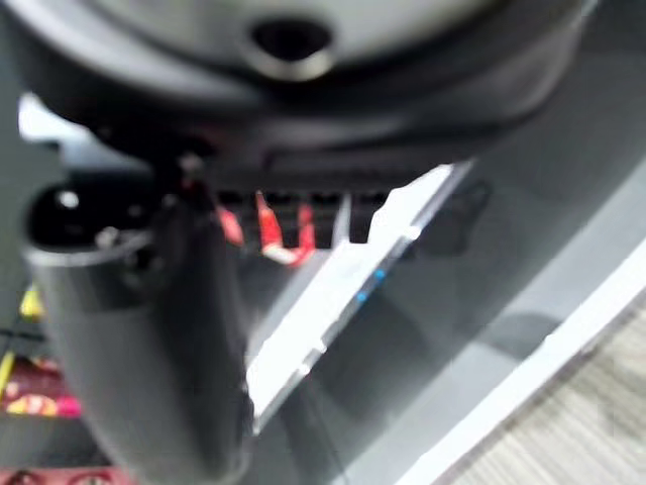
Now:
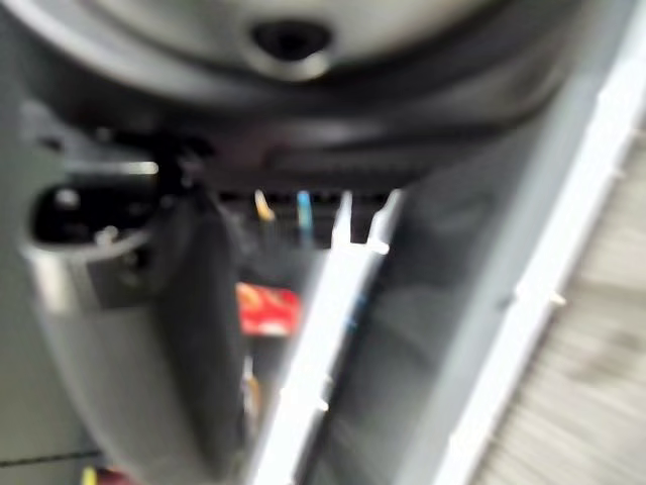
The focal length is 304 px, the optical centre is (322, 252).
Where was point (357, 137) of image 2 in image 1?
on the gripper
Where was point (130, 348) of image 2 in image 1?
on the gripper
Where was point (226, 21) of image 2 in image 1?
on the gripper
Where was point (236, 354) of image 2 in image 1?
on the gripper
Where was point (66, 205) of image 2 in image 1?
on the gripper
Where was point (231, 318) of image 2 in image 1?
on the gripper
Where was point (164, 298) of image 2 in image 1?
on the gripper
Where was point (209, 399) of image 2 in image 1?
on the gripper
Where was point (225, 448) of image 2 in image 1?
on the gripper
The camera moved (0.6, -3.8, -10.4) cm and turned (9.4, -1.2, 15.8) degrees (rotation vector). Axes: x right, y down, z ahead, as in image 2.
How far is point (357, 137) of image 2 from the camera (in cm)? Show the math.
Same point in image 1: it moves with the camera, so can't triangulate
Estimated depth ≈ 5.0 cm
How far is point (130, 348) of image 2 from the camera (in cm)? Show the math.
Same point in image 1: it moves with the camera, so can't triangulate
Estimated depth ≈ 5.4 cm
